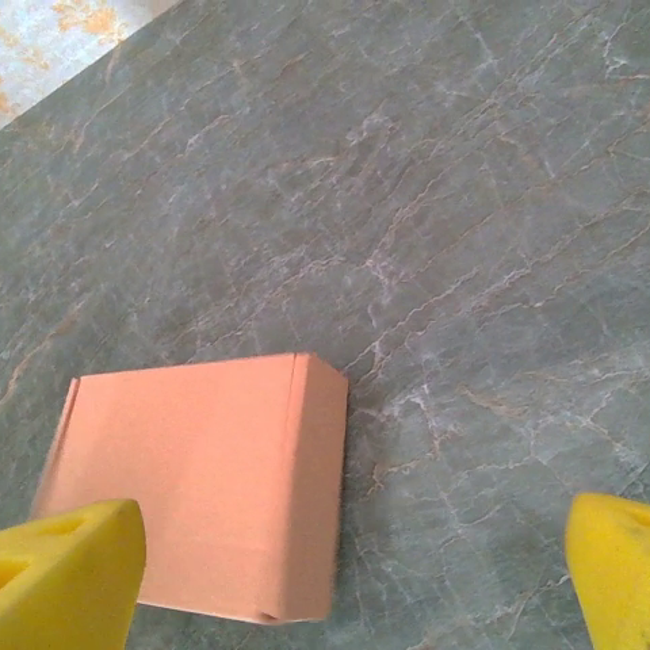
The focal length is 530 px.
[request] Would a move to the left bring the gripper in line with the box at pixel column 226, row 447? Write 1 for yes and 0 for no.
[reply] 1
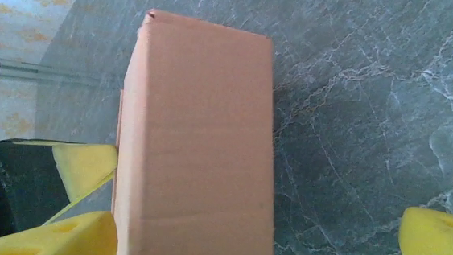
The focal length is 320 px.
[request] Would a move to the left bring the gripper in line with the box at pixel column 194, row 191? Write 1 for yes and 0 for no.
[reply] 1
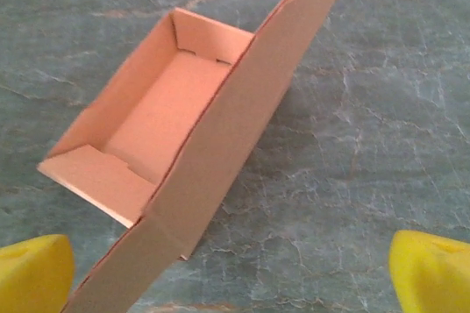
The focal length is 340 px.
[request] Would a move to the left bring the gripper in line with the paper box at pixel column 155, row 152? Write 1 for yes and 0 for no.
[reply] 1
